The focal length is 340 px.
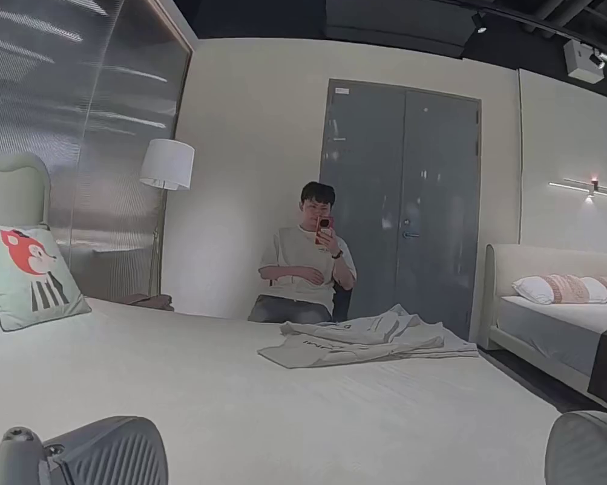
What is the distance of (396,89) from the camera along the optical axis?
2.83 meters

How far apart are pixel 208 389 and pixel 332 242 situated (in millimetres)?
1154

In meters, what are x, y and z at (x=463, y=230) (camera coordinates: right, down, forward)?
(1.389, -0.114, 2.781)

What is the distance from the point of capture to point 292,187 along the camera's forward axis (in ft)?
9.41

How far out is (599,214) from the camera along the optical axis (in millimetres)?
2611

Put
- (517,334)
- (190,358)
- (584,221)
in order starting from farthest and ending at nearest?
(584,221), (517,334), (190,358)

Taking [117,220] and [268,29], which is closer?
[117,220]

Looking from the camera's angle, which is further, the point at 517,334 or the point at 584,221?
the point at 584,221

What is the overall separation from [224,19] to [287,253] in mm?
2637

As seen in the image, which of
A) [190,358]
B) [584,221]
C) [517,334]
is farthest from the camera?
[584,221]

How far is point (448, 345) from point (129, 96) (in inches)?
100.04

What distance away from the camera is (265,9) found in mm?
2937

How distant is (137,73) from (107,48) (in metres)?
0.43

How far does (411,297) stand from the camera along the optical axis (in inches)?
110.70

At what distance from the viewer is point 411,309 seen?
2.81 meters

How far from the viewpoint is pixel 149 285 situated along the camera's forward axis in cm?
271.4

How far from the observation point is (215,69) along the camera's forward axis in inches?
116.18

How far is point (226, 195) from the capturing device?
288.5cm

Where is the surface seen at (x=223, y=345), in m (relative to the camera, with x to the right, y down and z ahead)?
(-0.243, 0.300, 0.982)

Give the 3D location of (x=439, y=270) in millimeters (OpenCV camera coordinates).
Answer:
(1163, 243, 2797)

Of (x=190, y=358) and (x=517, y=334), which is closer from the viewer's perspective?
(x=190, y=358)

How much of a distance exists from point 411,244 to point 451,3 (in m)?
2.01

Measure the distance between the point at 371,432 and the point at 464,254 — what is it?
2612 mm
